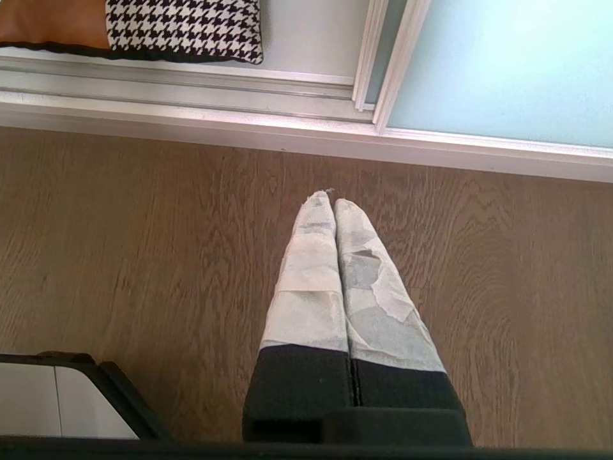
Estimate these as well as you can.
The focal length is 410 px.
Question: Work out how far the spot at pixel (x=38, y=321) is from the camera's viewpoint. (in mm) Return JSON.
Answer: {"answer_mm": 664}

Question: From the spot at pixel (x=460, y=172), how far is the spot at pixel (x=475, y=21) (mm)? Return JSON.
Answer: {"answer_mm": 357}

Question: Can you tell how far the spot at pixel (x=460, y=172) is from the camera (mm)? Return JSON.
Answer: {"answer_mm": 762}

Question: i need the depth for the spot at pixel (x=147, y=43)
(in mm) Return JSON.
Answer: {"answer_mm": 636}

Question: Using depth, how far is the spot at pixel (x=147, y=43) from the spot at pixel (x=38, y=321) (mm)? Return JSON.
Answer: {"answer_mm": 487}

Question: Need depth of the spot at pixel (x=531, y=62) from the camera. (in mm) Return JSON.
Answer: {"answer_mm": 497}

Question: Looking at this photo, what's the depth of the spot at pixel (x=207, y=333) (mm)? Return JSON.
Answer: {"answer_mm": 669}

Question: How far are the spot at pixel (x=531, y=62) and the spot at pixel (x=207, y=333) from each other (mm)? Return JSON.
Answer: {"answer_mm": 596}

